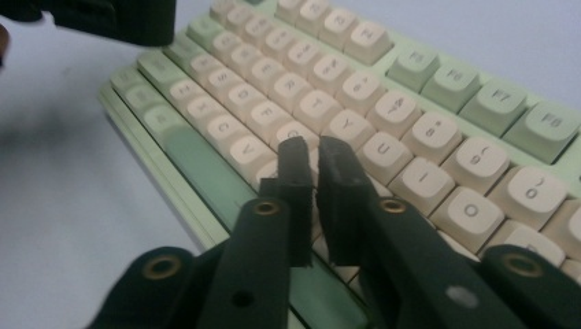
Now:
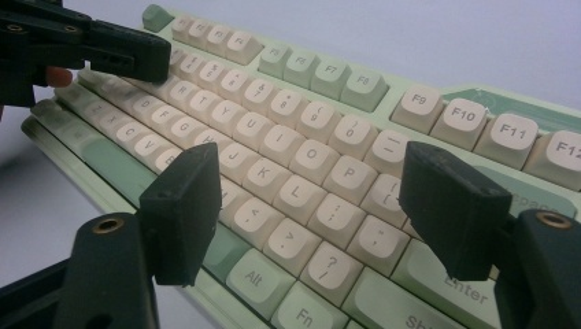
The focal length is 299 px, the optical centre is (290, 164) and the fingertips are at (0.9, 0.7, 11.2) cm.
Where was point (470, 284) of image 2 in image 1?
out of view
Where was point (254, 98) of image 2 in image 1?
[388, 114]
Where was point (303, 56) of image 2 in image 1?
[458, 70]
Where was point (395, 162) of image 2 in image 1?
out of view
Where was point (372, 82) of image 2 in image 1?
[567, 127]
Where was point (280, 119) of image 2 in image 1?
[422, 151]
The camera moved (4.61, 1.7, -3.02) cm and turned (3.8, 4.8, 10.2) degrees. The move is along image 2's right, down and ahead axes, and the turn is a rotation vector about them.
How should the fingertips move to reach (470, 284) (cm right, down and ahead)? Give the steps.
Same point in image 1: out of view, so can't triangulate
Depth by eye: about 9.7 cm
Right of the camera = (x - centre x) * depth / focal length = (470 - 290) * 9.7 / 299 = 5.8 cm
Down from the camera = (y - centre y) * depth / focal length = (284 - 164) * 9.7 / 299 = 3.9 cm
Offset = (right, down, depth) - fingertips = (5.8, 3.9, 9.7) - (0.9, 0.7, 11.2) = (4.9, 3.2, -1.5) cm
Between the fingers? no
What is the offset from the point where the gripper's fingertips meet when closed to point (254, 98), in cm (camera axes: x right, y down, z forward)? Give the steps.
Same point in image 1: (388, 114)
Lens distortion: small
With the camera's turn undone = (388, 114) rotated by (-3.8, -4.8, -10.2) degrees = (352, 121)
Disparity in x = 352 - 254 = 98 px
Pixels from centre = 352 - 290 = 62 px
Depth = (focal length * move right - pixels from centre * move ahead) / disparity = (299 * 4.61 - 62 * (-3.02)) / 98 = (1378.39 - (-187.24)) / 98 = 1565.63 / 98 = 16.0 cm
Right of the camera = (x - centre x) * depth / focal length = (254 - 290) * 16.0 / 299 = -1.9 cm
Down from the camera = (y - centre y) * depth / focal length = (98 - 164) * 16.0 / 299 = -3.5 cm
Offset = (right, down, depth) - fingertips = (-1.9, -3.5, 16.0) - (0.9, 0.7, 11.2) = (-2.8, -4.2, 4.8) cm
Between the fingers? no
